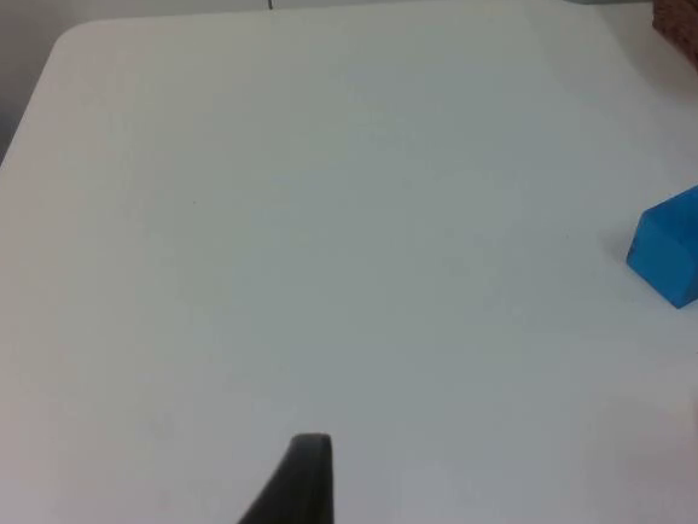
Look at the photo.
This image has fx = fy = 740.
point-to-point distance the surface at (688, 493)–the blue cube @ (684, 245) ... 148 mm
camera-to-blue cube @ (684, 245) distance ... 459 mm
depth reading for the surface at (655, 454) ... 422 mm
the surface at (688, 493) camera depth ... 406 mm
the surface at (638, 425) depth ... 435 mm
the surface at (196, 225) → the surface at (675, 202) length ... 339 mm
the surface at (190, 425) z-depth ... 453 mm
